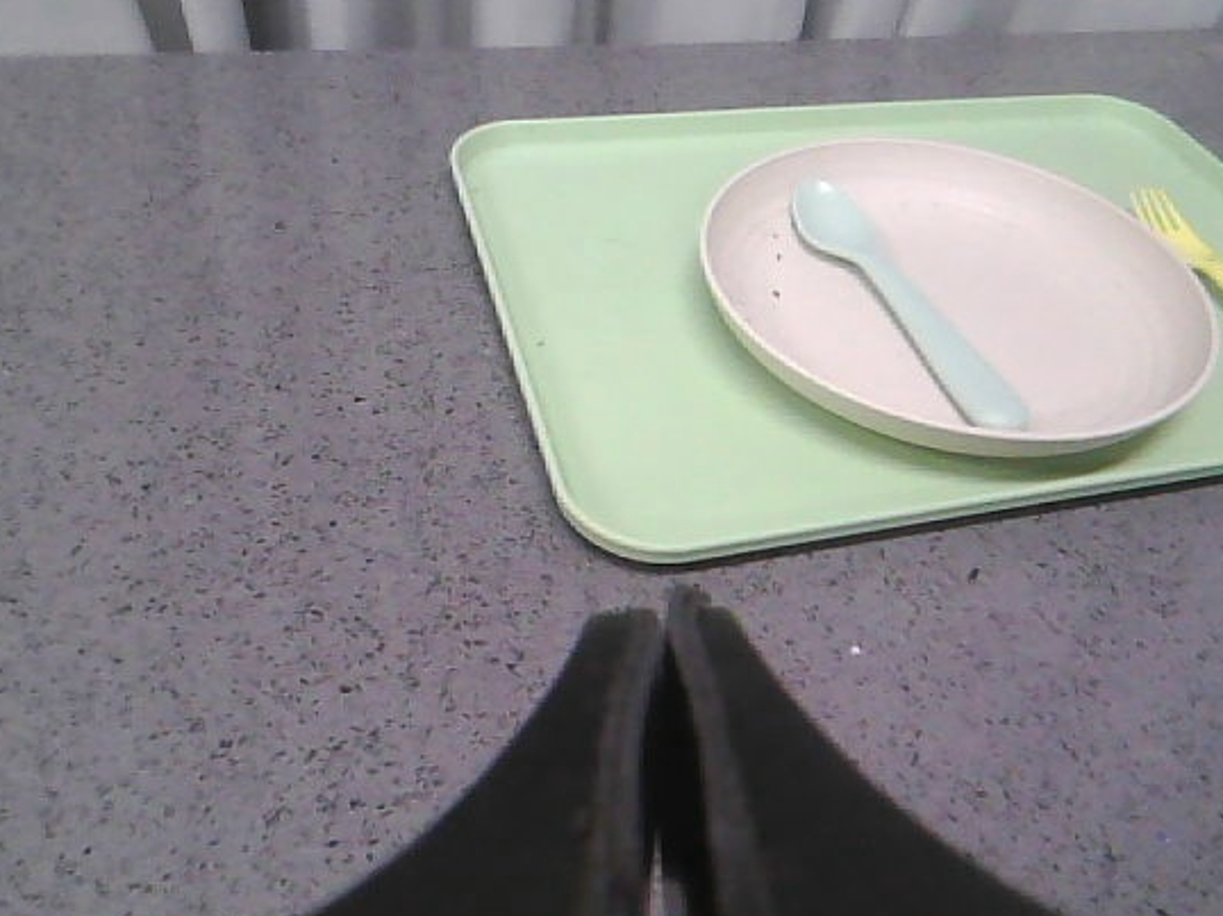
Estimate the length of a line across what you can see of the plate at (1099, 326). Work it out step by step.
Actual span ≈ 19.3 cm
Edge pixels: (700, 234), (1214, 363)
Apparent span = √((1214 - 700)² + (363 - 234)²) = 530 px
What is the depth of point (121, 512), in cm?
33.9
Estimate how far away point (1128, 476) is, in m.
0.376
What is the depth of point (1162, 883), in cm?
28.5
